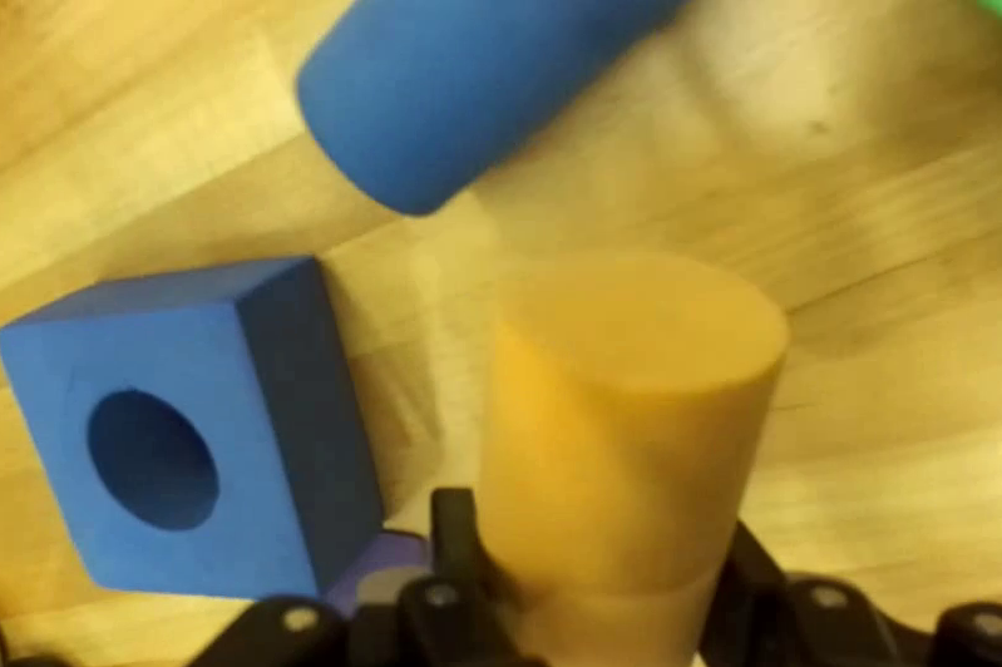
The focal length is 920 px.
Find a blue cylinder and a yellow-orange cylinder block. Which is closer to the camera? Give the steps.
Blue cylinder: at (454, 102), depth: about 15.8 cm
Yellow-orange cylinder block: at (628, 413), depth: about 10.8 cm
Depths: 10.8 < 15.8
Closer to the camera: yellow-orange cylinder block
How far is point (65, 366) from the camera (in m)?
0.221
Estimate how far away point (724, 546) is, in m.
0.130
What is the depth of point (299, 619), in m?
0.116
